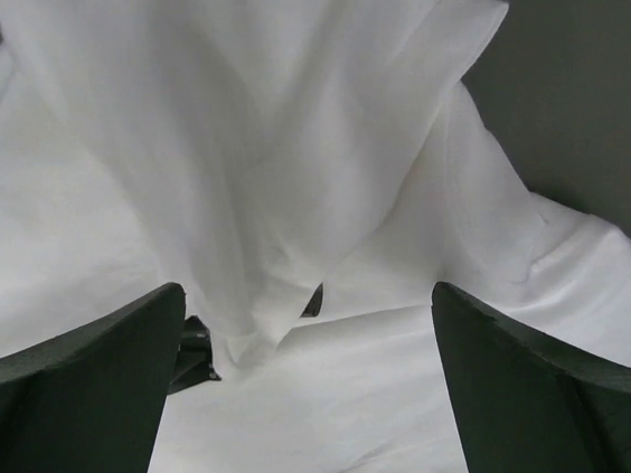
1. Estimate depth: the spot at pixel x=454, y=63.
15.3 cm
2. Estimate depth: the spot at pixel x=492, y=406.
10.0 cm
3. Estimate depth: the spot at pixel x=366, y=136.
16.5 cm
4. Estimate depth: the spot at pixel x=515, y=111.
16.7 cm
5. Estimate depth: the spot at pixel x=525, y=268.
17.2 cm
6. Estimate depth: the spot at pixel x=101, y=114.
15.9 cm
